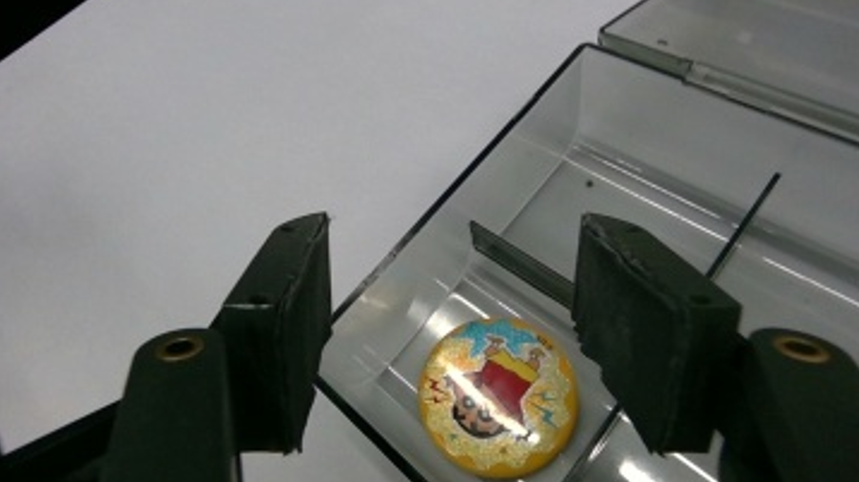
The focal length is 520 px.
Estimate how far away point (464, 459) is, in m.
0.138
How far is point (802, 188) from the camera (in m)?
0.139
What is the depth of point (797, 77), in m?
0.181
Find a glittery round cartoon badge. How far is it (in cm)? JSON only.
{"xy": [497, 389], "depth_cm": 14.4}
